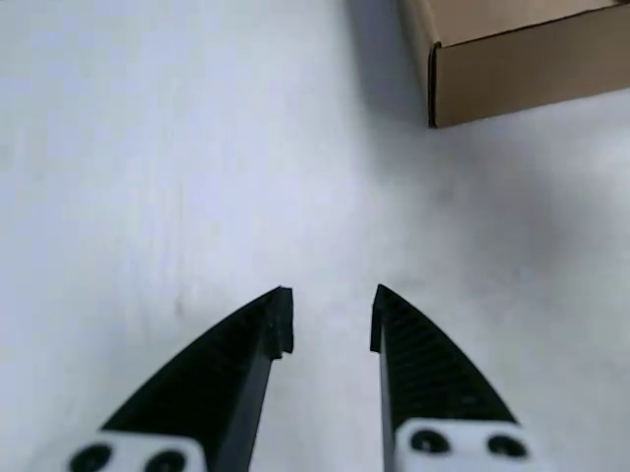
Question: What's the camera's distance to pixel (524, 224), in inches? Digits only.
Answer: 7.0

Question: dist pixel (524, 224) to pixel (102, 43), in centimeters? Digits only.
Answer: 28.0

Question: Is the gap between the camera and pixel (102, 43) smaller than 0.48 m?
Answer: Yep.

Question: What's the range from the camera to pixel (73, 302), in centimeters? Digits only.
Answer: 21.5

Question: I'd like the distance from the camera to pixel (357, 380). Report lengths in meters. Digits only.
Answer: 0.170

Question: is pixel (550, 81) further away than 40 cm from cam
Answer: Nope.

